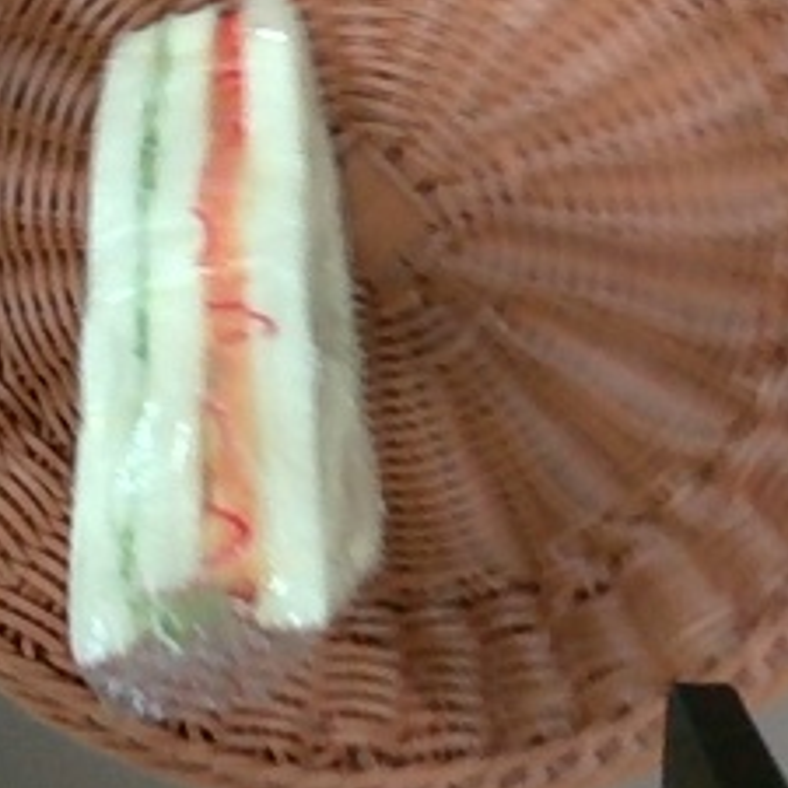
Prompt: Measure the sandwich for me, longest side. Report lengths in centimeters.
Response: About 15.5 cm.

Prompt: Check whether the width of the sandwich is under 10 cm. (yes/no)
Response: Yes.

